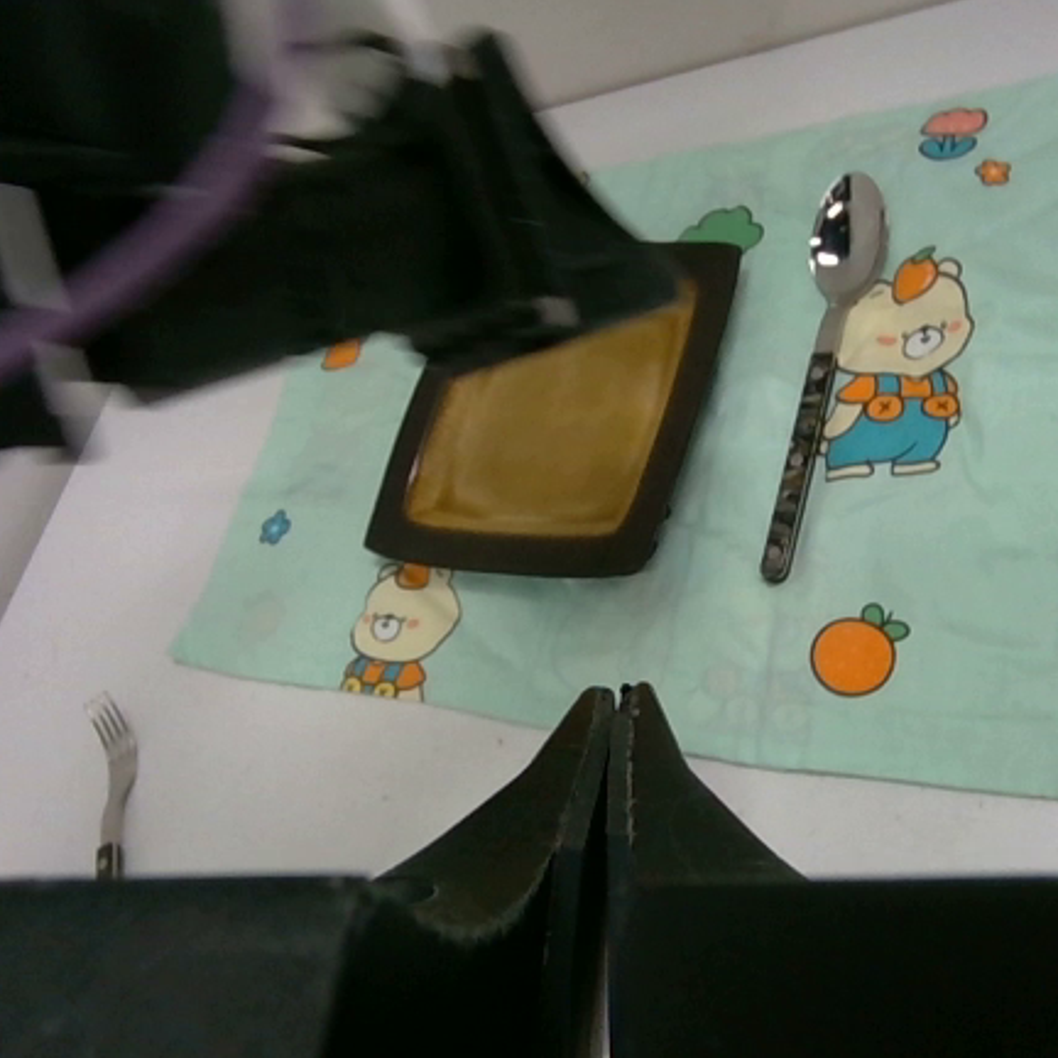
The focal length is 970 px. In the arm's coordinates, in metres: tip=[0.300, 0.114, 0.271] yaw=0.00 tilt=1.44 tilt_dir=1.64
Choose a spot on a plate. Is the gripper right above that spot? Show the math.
Plate: pixel (552, 439)
Spot straight below the gripper: (974, 956)
Offset right in the picture ≈ -0.173 m
Offset up in the picture ≈ 0.279 m
Picture right, in the arm's axes = (cos(yaw), sin(yaw)) = (cos(0.00), sin(0.00)) = (1.000, 0.000)
Picture up, in the arm's axes = (-sin(yaw), cos(yaw)) = (0.000, 1.000)
Move = offset right × picture right + offset up × picture up = -0.173 × (1.000, 0.000) + 0.279 × (0.000, 1.000) = (-0.173, 0.279) m
New position = tip + move = (0.300, 0.114) + (-0.173, 0.279) = (0.127, 0.393) m
Distance to move = √((-0.173)² + 0.279²) = 0.328 m
Lined up (within 0.02 m)? 0.328 ≥ 0.02, so no
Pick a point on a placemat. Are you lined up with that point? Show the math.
Placemat: pixel (1017, 476)
Spot straight below the gripper: (974, 956)
Offset right in the picture ≈ 0.052 m
Offset up in the picture ≈ 0.180 m
Picture right, in the arm's axes = (cos(yaw), sin(yaw)) = (cos(0.00), sin(0.00)) = (1.000, 0.000)
Picture up, in the arm's axes = (-sin(yaw), cos(yaw)) = (0.000, 1.000)
Move = offset right × picture right + offset up × picture up = 0.052 × (1.000, 0.000) + 0.180 × (0.000, 1.000) = (0.052, 0.180) m
New position = tip + move = (0.300, 0.114) + (0.052, 0.180) = (0.352, 0.294) m
Distance to move = √(0.052² + 0.180²) = 0.187 m
Lined up (within 0.02 m)? 0.187 ≥ 0.02, so no
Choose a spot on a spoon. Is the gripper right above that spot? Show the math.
Spoon: pixel (809, 402)
Spot straight below the gripper: (974, 956)
Offset right in the picture ≈ -0.029 m
Offset up in the picture ≈ 0.245 m
Picture right, in the arm's axes = (cos(yaw), sin(yaw)) = (cos(0.00), sin(0.00)) = (1.000, 0.000)
Picture up, in the arm's axes = (-sin(yaw), cos(yaw)) = (0.000, 1.000)
Move = offset right × picture right + offset up × picture up = -0.029 × (1.000, 0.000) + 0.245 × (0.000, 1.000) = (-0.029, 0.245) m
New position = tip + move = (0.300, 0.114) + (-0.029, 0.245) = (0.271, 0.359) m
Distance to move = √((-0.029)² + 0.245²) = 0.247 m
Lined up (within 0.02 m)? 0.247 ≥ 0.02, so no
